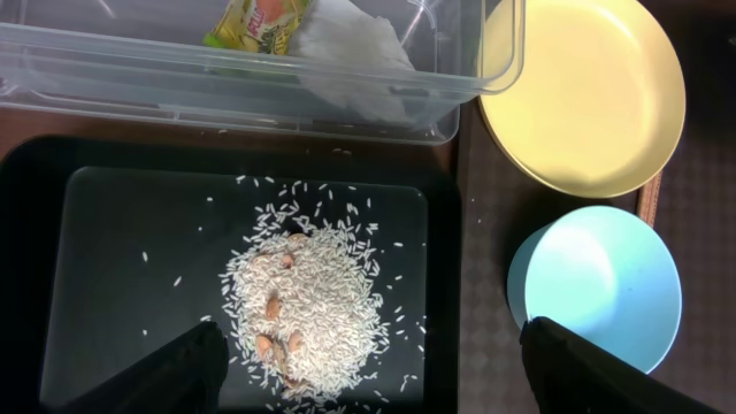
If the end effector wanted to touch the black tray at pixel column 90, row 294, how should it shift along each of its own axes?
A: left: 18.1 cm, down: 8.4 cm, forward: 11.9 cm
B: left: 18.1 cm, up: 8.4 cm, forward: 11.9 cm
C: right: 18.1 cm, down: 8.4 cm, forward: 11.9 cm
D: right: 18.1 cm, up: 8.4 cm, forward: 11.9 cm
A: left: 18.1 cm, down: 8.4 cm, forward: 11.9 cm
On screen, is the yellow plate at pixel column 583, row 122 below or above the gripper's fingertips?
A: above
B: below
A: above
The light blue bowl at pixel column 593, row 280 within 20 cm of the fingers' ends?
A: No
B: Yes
A: No
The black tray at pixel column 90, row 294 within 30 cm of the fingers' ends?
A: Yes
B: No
A: Yes
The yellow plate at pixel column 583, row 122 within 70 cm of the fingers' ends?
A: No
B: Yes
B: Yes
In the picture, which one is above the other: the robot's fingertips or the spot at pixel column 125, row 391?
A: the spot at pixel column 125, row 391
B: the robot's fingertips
B: the robot's fingertips
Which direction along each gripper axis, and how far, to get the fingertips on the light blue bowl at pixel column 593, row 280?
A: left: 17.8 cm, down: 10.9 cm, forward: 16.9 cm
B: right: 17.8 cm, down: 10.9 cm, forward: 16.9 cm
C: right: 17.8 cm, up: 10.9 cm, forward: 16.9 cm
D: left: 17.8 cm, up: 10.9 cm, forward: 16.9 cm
B: right: 17.8 cm, down: 10.9 cm, forward: 16.9 cm
